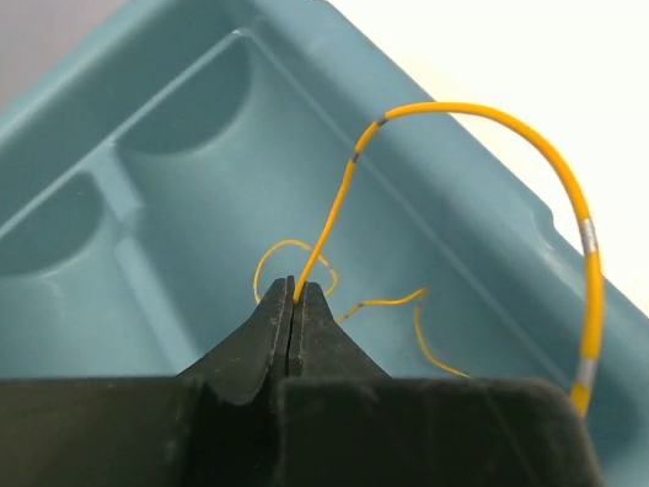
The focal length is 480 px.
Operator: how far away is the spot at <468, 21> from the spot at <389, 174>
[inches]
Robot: about 5.7 inches
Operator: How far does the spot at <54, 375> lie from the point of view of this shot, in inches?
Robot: about 10.9 inches
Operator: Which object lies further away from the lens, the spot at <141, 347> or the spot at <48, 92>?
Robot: the spot at <141, 347>
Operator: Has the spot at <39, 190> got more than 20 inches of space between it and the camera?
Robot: no
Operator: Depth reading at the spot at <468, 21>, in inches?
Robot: about 11.3 inches
